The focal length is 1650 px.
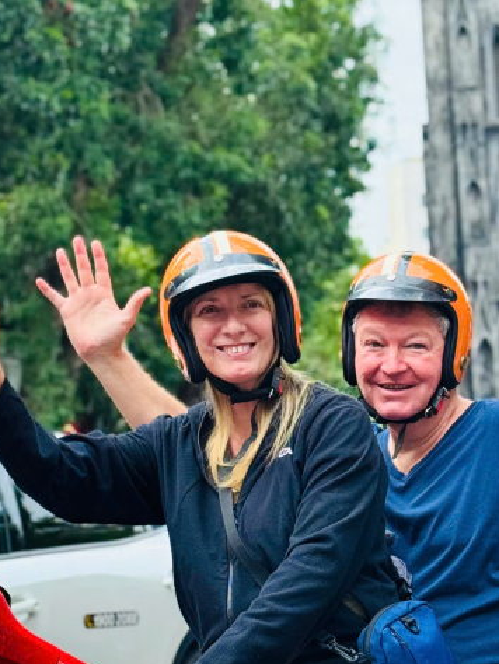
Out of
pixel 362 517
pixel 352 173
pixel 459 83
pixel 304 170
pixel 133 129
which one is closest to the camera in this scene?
pixel 362 517

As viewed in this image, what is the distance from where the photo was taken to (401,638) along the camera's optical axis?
3020 millimetres

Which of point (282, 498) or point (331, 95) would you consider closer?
point (282, 498)

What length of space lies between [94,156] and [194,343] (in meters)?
17.7

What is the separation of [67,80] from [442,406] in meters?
17.4

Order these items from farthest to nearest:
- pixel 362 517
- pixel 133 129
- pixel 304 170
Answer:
pixel 304 170, pixel 133 129, pixel 362 517

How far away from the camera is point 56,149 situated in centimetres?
2109

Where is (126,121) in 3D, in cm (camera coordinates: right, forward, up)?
(-166, 2240, 286)

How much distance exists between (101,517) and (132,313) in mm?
577

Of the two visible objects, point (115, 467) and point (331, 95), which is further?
point (331, 95)

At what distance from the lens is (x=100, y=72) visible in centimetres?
2187

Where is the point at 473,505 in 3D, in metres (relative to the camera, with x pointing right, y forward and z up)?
(0.46, 3.35, -0.35)

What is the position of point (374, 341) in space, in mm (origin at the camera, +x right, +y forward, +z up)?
(272, 3572, -20)

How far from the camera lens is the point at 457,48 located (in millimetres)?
52553

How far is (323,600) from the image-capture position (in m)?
3.00

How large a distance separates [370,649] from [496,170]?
50499 mm

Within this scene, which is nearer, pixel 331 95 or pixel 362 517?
pixel 362 517

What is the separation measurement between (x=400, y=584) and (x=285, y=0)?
41401 mm

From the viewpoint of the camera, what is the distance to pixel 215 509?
3.31m

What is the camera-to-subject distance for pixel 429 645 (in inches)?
120

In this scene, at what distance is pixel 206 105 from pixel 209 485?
20793 mm

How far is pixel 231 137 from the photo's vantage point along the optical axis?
2398cm

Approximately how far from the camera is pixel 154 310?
24.1 m
